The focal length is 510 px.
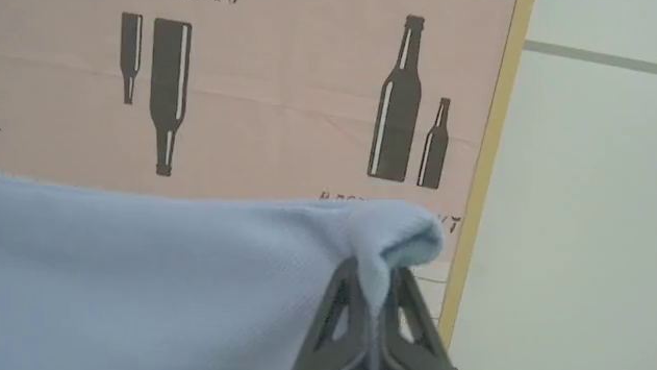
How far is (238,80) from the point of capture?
1.978ft

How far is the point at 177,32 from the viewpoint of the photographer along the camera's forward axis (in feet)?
1.965

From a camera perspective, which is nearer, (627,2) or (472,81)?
(472,81)

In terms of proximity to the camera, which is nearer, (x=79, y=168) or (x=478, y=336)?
(x=79, y=168)

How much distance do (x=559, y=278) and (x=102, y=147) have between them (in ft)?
2.171

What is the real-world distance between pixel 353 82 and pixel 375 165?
97mm

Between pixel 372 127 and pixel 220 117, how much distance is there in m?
0.177

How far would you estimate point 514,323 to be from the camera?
2.551 ft

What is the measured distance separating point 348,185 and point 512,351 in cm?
41.7

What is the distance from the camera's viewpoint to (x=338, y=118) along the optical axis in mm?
602

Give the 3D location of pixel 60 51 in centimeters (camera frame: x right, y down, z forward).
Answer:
(-30.5, -15.2, 61.4)

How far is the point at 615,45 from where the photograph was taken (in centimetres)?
70.4

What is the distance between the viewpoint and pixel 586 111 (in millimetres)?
717

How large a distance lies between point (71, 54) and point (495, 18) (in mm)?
478

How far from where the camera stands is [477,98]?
1.920 feet

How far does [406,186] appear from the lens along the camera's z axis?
0.606 m

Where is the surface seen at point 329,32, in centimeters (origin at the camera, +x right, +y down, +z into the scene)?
(0.3, -16.7, 58.5)

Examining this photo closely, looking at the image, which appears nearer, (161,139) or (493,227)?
(161,139)

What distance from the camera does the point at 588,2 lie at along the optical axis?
0.698 metres

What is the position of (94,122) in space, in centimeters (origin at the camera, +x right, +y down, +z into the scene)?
(-27.5, -7.3, 62.7)

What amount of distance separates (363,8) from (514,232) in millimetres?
397
